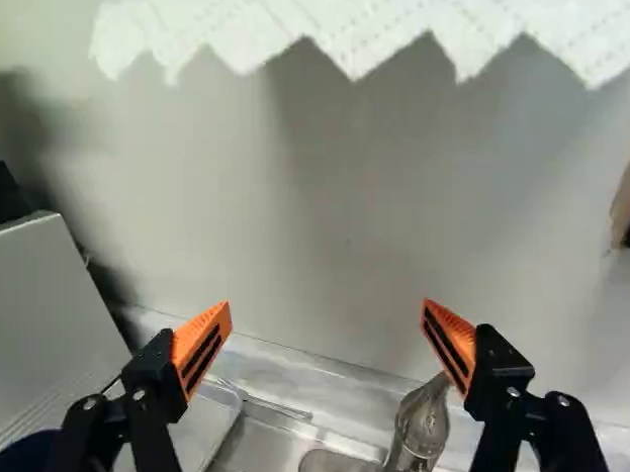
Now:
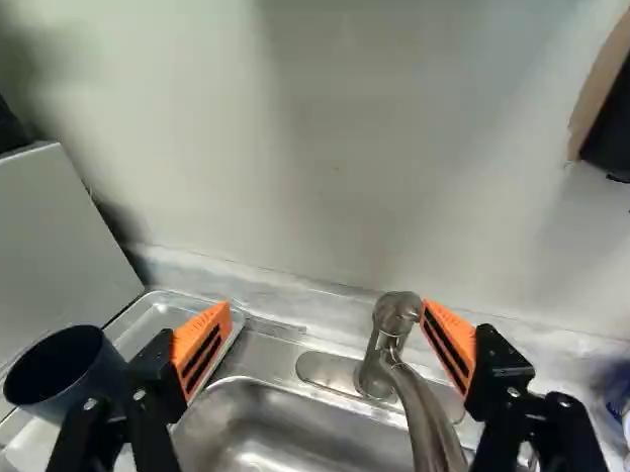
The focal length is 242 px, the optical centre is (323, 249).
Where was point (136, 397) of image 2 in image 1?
on the gripper
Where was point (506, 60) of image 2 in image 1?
[537, 148]
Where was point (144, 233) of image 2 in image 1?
[140, 298]
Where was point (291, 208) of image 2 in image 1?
[299, 283]
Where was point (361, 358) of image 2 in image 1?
[377, 460]
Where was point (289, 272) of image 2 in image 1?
[294, 347]
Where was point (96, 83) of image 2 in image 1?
[106, 154]
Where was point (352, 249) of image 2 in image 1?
[366, 328]
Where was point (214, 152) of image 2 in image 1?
[221, 224]
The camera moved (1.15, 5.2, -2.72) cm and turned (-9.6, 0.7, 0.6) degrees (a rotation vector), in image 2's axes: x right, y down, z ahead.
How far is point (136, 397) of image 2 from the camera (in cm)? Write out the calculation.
Match in image 1: it moves with the camera, so can't triangulate
Depth ≈ 9.9 cm
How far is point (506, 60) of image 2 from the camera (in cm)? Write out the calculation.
Match in image 1: (537, 148)
Lens distortion: too large to triangulate
Depth ≈ 21.1 cm
